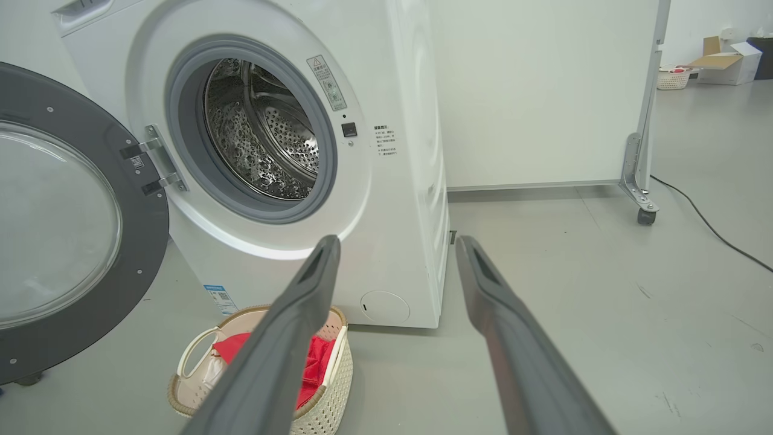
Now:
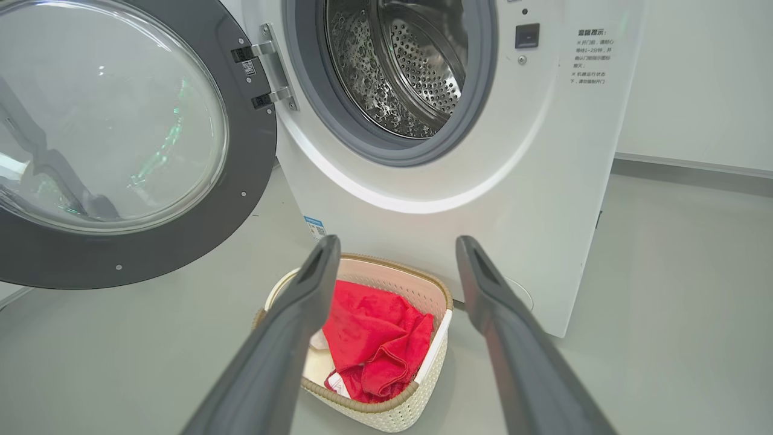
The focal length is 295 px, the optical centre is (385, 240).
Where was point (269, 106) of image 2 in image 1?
[159, 191]
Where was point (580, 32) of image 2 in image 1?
[375, 128]
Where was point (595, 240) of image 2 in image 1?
[455, 255]
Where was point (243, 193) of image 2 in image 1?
[139, 271]
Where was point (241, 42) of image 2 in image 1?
[129, 142]
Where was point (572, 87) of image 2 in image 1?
[381, 157]
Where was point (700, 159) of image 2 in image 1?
[512, 183]
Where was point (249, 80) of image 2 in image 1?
[138, 171]
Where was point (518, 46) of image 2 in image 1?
[346, 135]
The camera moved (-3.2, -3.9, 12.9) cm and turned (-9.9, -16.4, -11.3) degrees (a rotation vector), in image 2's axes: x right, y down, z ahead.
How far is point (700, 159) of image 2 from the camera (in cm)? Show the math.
Same point in image 1: (512, 183)
Lens distortion: too large to triangulate
Depth ~ 72.6 cm
